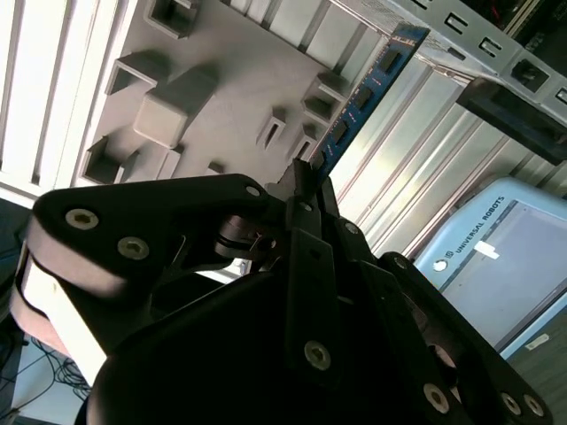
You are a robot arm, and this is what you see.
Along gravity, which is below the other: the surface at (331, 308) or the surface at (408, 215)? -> surface at (408, 215)
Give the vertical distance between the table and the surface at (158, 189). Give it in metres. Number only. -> 0.269
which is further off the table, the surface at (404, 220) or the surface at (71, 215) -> surface at (71, 215)
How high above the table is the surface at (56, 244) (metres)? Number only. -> 0.298
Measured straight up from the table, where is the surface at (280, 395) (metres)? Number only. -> 0.317
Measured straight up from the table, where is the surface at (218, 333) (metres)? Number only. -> 0.307
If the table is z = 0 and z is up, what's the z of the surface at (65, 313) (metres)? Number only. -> 0.304
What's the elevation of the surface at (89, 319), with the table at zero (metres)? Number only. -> 0.307
